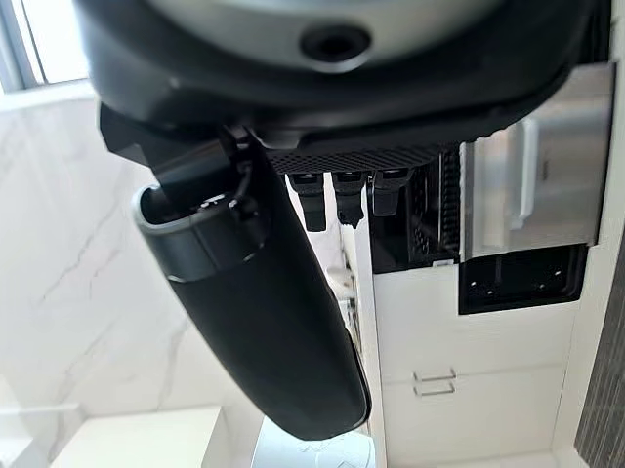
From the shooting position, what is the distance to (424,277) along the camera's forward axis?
87.0cm

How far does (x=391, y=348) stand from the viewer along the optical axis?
0.939 m

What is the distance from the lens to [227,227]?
6.0cm

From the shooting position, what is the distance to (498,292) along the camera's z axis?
598 millimetres

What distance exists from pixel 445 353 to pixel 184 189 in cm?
106.4

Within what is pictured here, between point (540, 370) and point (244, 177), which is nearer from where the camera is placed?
point (244, 177)

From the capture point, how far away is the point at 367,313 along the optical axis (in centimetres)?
86.9

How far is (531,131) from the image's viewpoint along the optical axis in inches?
19.52

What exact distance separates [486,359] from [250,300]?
1.123m

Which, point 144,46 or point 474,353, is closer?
point 144,46

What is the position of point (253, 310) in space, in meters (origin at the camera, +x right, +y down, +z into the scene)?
(-0.013, 0.016, 0.068)

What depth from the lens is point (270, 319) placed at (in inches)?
2.77

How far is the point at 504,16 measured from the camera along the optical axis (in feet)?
0.140

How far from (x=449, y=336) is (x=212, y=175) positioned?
1030mm

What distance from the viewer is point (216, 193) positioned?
63 mm

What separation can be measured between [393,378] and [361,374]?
3.264ft

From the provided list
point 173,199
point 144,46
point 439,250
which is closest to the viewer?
point 144,46

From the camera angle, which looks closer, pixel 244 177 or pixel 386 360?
pixel 244 177

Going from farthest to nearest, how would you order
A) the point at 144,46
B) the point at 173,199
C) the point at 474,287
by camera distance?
the point at 474,287 → the point at 173,199 → the point at 144,46

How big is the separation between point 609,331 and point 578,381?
0.203m

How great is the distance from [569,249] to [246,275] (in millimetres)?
721

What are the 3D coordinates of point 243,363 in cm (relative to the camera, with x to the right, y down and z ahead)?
(-1.7, 3.0, 7.4)

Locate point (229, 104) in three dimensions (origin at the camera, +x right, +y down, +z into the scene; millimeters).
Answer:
(-14, -23, 49)
